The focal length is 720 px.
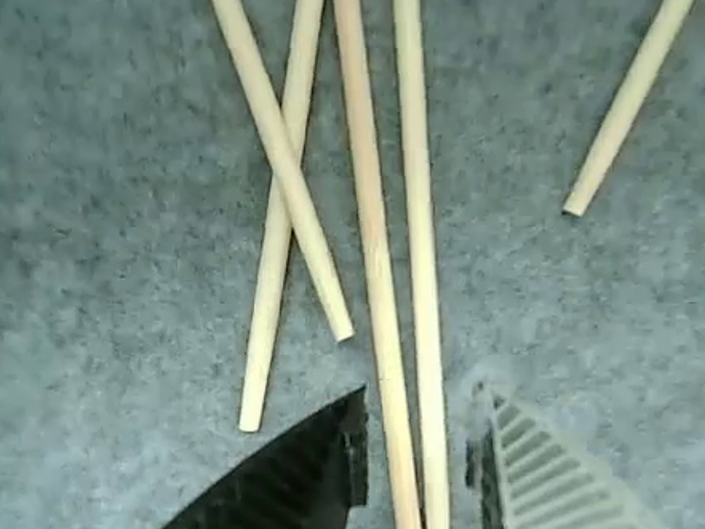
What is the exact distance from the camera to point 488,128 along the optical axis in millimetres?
156

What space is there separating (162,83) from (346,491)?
0.317ft

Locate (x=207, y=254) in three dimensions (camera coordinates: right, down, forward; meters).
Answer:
(-0.032, -0.002, 0.163)

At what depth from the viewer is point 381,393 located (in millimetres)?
160

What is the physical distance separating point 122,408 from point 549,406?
0.096 m

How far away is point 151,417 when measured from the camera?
0.166m

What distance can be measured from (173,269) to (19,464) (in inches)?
2.26

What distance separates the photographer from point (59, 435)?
0.168 m

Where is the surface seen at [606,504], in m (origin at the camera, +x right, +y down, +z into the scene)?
(0.035, 0.033, 0.095)

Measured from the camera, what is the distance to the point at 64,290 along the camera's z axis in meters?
0.167

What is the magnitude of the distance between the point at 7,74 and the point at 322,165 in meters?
0.072

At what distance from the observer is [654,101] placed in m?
0.153

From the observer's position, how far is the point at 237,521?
9.9cm

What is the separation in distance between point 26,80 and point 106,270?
0.045 meters

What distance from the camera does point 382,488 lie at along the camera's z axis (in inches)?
6.37

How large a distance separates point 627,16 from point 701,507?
108mm

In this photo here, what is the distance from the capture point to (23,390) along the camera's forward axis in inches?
6.65

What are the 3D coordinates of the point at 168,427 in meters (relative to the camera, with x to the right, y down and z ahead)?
(-0.041, 0.037, 0.166)
